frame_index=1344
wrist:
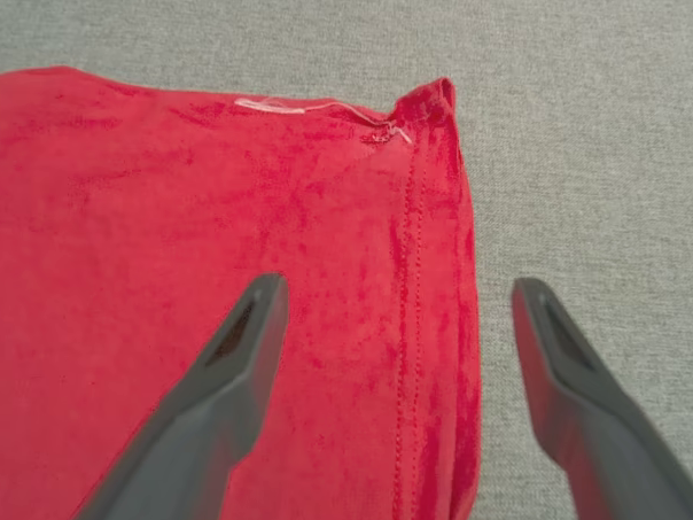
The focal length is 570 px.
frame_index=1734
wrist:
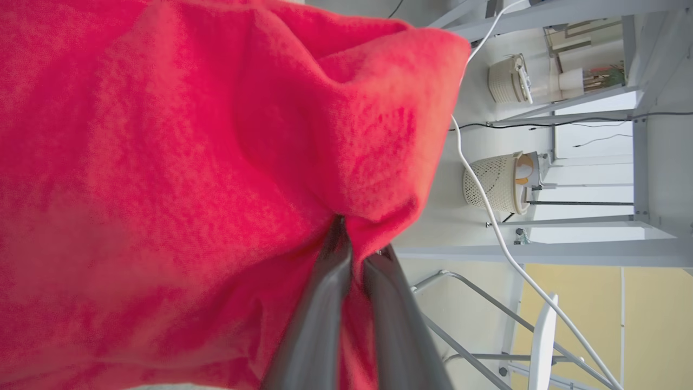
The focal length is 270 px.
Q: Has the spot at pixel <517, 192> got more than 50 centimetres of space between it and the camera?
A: Yes
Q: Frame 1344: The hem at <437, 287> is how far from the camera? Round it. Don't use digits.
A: Seventeen centimetres
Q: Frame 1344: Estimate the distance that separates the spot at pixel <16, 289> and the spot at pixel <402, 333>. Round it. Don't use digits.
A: Eleven centimetres
